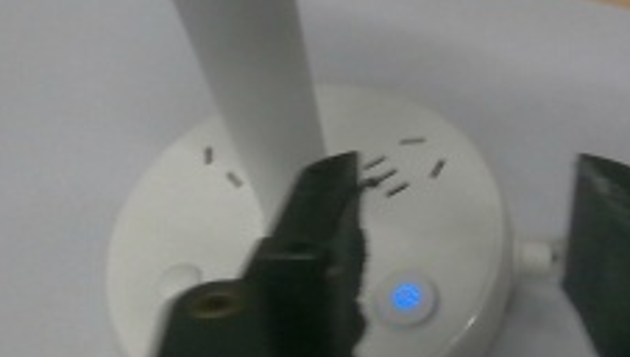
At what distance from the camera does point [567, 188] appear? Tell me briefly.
That's 204 mm.
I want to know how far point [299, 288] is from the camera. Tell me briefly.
Roughly 75 mm from the viewpoint.
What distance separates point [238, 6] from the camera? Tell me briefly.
112 mm, roughly.
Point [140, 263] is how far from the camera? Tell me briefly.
179 mm.
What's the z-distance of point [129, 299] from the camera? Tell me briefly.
Roughly 173 mm.
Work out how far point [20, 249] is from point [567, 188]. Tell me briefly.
Roughly 193 mm in a straight line.
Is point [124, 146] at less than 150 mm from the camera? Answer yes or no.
No
